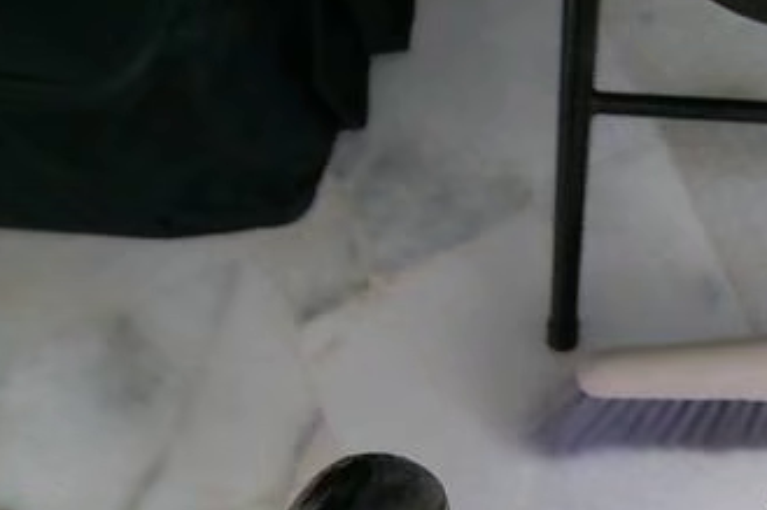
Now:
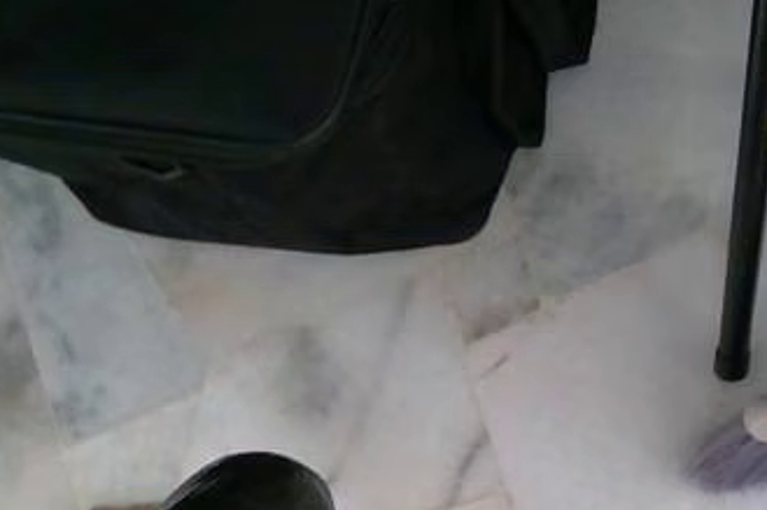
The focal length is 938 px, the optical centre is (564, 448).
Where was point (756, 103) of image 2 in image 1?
[572, 61]
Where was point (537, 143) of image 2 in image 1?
[361, 125]
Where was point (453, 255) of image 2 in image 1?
[279, 237]
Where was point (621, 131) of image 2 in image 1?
[445, 115]
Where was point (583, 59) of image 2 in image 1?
[404, 46]
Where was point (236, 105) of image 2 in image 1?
[40, 48]
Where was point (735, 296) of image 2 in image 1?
[562, 262]
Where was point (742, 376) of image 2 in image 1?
[573, 344]
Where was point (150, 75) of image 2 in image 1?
out of view
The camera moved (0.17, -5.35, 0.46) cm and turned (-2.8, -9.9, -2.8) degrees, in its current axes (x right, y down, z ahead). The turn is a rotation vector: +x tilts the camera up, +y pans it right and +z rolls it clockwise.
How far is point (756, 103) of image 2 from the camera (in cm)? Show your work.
In image 1: (572, 61)
Lens distortion: small
Corrected for the turn = (572, 61) rotated by (2.8, 9.9, 2.8) degrees = (759, 3)
Disparity in y = 3 - 103 = -100 px
Pixels from centre = 3 - 448 = -445 px
Depth = (focal length · move down - pixels from centre · move ahead) / disparity = (938 · (-5.35) - (-445) · 0.46) / (-100) = (-5018.3 - (-204.7)) / (-100) = -4813.6 / (-100) = 48.1 cm
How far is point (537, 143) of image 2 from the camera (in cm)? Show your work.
In image 1: (361, 125)
Lens distortion: small
Corrected for the turn = (361, 125) rotated by (2.8, 9.9, 2.8) degrees = (541, 74)
Disparity in y = 74 - 143 = -69 px
Pixels from centre = 74 - 448 = -374 px
Depth = (focal length · move down - pixels from centre · move ahead) / disparity = (938 · (-5.35) - (-374) · 0.46) / (-69) = (-5018.3 - (-172.04)) / (-69) = -4846.26 / (-69) = 70.2 cm
